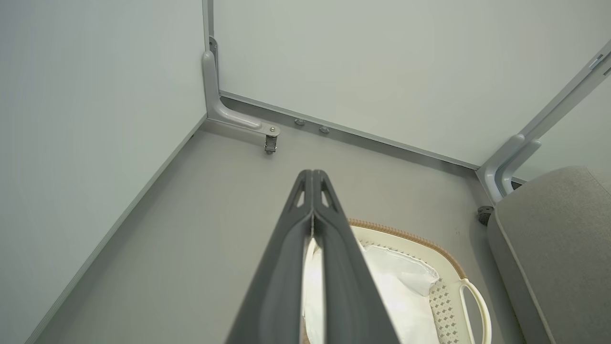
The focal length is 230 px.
> Not the pixel distance, the real one: how far is the surface at 431,144 from the surface at 348,172, in centimeters?
approximately 29.9 centimeters
> What's the distance to the surface at 348,172 from the camera position, in centimeters?
approximately 74.3 centimeters
> The surface at 384,277 vs the surface at 60,190, which is nearer the lens?
the surface at 60,190
> Identify the one closer to the camera: the surface at 431,144 or the surface at 253,173.
the surface at 253,173
> Who is nearer to the camera, the surface at 147,94 or the surface at 145,231?
the surface at 147,94
> If you stretched a string from the surface at 145,231 straight to the surface at 253,173, how long would it be, in centimeters?
approximately 28.3 centimeters
> Estimate, in the real 3D scene, the distance from the surface at 147,94 to the surface at 60,190. I need it in centimeters.
approximately 19.3 centimeters
